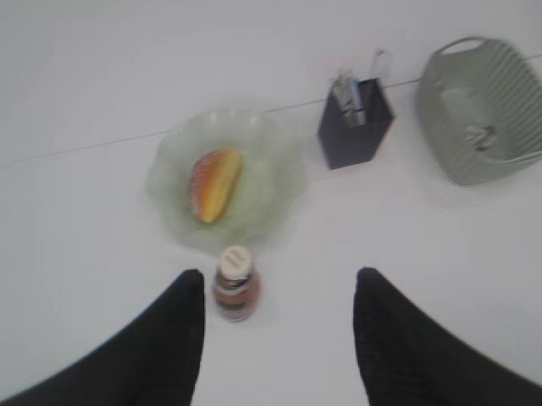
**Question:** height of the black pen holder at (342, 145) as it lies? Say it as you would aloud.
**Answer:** One hundred two millimetres.

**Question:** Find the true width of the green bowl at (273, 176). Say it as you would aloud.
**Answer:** Two hundred sixteen millimetres.

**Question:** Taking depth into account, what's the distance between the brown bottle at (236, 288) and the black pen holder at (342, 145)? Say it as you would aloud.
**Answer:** Two hundred sixty-five millimetres.

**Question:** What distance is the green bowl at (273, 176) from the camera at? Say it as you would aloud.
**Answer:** Six hundred twenty-one millimetres.

